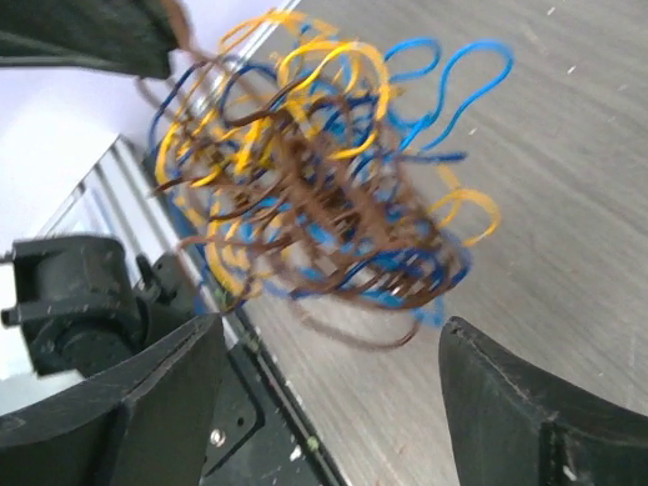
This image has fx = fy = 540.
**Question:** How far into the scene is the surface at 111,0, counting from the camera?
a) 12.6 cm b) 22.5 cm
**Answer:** a)

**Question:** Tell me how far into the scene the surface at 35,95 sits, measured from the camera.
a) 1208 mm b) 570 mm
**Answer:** b)

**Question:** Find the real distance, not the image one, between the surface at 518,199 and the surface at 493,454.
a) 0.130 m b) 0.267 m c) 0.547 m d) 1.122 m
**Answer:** b)

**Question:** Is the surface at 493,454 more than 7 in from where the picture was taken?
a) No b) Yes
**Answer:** a)

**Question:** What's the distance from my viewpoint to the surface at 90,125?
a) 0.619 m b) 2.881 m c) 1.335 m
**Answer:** a)

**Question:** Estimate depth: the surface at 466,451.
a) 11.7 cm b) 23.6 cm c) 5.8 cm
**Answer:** a)

